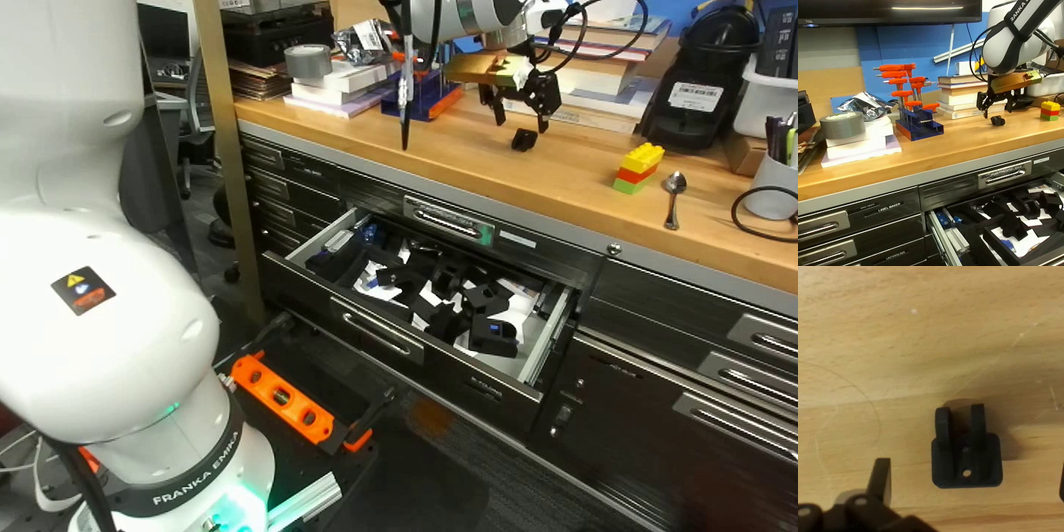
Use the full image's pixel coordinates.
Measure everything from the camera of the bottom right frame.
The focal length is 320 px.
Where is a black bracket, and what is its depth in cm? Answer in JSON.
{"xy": [966, 461], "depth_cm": 18.4}
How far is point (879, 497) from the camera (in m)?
0.124
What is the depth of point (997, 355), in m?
0.162
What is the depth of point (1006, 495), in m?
0.225
